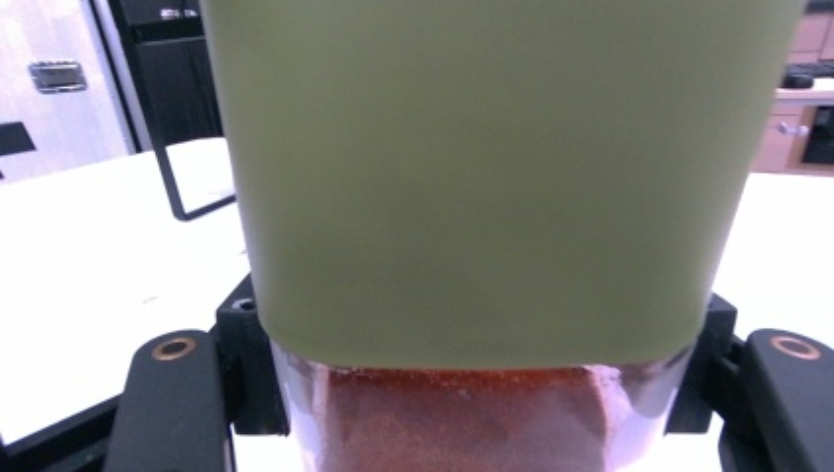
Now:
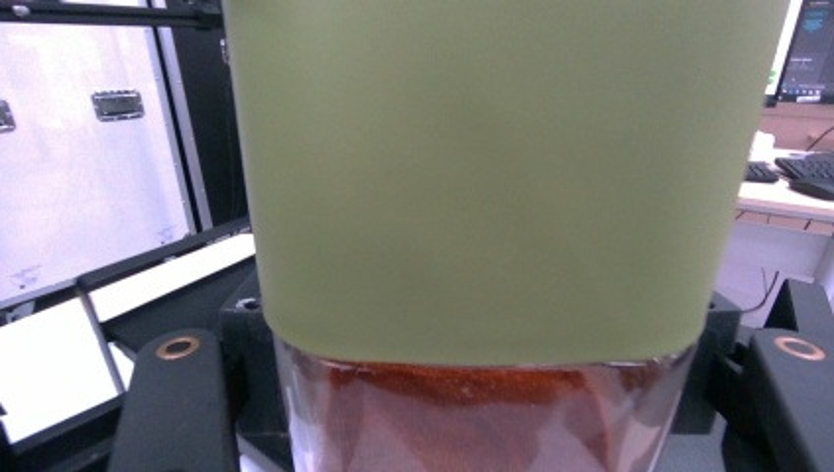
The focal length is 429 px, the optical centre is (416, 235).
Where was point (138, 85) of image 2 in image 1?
[78, 56]
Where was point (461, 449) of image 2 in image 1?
moved
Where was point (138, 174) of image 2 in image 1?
[87, 148]
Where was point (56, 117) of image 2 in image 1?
out of view
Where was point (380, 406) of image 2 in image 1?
moved
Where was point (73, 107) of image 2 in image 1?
[11, 79]
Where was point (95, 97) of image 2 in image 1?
[32, 68]
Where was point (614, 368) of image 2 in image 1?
moved
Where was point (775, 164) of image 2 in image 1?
hidden
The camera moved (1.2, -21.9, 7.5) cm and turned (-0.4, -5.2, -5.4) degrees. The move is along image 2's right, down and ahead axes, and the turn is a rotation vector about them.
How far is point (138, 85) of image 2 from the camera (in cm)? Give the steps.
Match in image 1: (78, 56)
Lens distortion: small
With the camera's turn undone = (78, 56) rotated by (0.4, 5.2, 5.4) degrees = (153, 36)
Shift in y = 36 − 85 = -49 px
Pixels from centre = 36 − 235 = -199 px
Depth = (focal length × move down − pixels from centre × move ahead) / shift = (429 × (-21.9) − (-199) × 7.5) / (-49) = (-9395.1 − (-1492.5)) / (-49) = -7902.6 / (-49) = 161.3 cm
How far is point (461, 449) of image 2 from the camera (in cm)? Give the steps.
Match in image 1: it moved, so can't triangulate
Depth ≈ 6.3 cm
